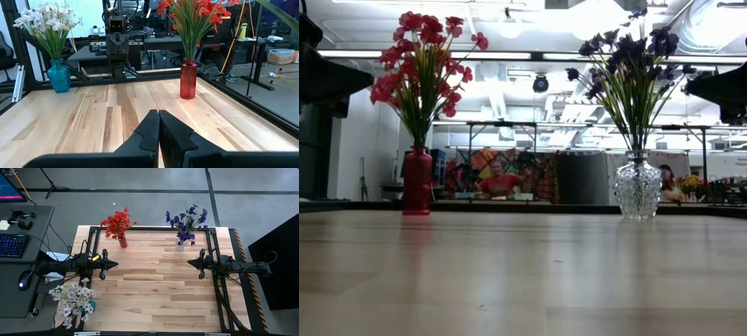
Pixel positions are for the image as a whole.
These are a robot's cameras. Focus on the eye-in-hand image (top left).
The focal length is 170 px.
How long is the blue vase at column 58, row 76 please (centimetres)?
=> 12.8 centimeters.
